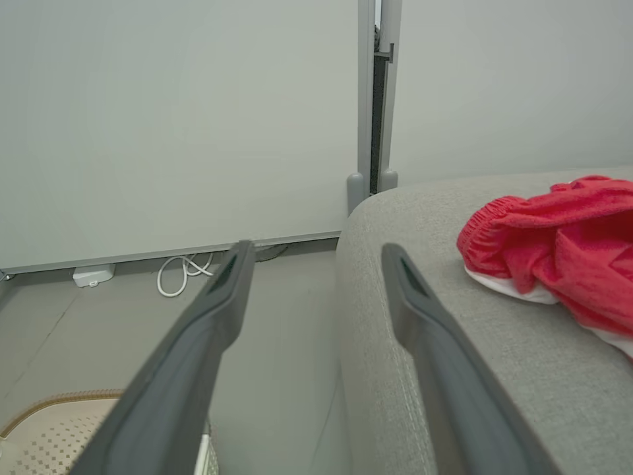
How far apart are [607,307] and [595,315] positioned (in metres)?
0.020

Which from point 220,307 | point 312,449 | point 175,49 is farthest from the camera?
point 175,49

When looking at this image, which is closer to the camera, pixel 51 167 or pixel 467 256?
pixel 467 256

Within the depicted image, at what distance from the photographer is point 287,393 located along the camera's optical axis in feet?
1.928

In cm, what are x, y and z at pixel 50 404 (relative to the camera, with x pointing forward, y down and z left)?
(42.9, 22.9, 36.5)

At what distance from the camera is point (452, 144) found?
0.723m

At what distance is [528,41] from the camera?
0.600m

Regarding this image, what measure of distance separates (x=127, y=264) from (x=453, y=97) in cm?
94.0

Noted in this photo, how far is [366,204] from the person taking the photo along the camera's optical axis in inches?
18.27

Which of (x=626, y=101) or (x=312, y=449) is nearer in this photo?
(x=312, y=449)

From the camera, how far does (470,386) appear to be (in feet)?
0.201

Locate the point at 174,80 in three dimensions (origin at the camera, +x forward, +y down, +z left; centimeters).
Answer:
(59.6, -29.5, 26.6)

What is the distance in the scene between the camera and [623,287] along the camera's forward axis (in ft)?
0.631

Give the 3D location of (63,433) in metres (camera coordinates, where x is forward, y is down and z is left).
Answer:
(0.455, 0.286, 0.368)

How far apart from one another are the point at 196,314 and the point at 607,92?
96.1cm

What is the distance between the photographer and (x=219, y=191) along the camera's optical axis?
0.743 m

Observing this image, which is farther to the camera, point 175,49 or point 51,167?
point 51,167

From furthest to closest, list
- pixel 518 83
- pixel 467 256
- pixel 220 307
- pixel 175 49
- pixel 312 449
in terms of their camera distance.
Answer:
pixel 518 83
pixel 175 49
pixel 312 449
pixel 467 256
pixel 220 307

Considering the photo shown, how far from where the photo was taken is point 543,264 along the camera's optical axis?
229 mm

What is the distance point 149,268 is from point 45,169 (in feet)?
1.114

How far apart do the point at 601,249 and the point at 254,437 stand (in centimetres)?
54.4

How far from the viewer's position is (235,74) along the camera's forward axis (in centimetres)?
60.1

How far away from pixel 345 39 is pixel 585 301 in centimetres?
56.8
